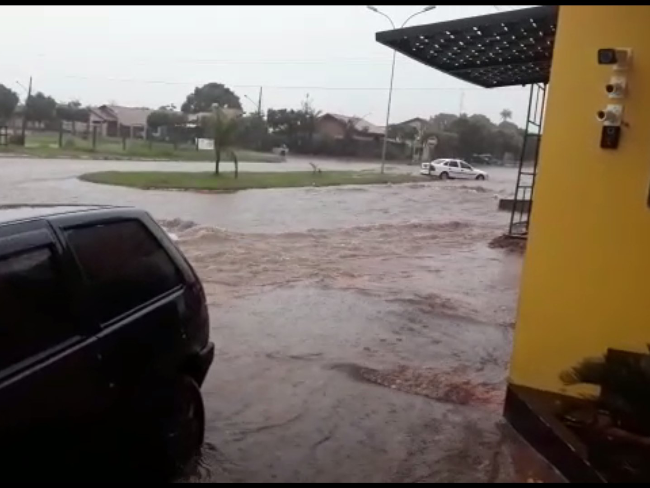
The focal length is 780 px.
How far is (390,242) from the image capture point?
59.2 ft

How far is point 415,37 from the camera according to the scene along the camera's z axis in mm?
8268

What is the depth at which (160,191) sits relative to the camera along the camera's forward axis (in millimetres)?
27286

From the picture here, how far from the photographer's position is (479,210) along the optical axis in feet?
93.5

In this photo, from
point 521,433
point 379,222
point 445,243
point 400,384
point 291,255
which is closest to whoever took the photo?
point 521,433

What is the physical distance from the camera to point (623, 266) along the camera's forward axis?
4980 mm

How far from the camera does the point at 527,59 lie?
11054mm

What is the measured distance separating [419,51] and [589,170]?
15.5ft

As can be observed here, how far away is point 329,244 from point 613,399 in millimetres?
12705

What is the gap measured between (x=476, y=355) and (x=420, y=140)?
194 feet

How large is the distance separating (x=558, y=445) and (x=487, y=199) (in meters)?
30.7

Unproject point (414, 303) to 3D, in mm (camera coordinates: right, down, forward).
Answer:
(1224, 812, 10841)

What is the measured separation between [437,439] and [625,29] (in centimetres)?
298

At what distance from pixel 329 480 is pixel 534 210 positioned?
2188mm

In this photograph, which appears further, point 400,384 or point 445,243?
point 445,243

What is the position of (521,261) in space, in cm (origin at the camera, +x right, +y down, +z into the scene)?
(380, 34, 1542)

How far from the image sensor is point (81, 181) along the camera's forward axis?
91.9 ft

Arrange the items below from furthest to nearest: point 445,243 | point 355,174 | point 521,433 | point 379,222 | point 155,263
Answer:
1. point 355,174
2. point 379,222
3. point 445,243
4. point 521,433
5. point 155,263

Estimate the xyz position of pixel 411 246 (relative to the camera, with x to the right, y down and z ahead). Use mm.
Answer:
(1911, 60, 17459)

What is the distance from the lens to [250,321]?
9.40 metres

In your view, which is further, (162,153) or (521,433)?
(162,153)

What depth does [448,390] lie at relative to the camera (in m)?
6.81

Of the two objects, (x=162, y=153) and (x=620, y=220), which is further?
(x=162, y=153)
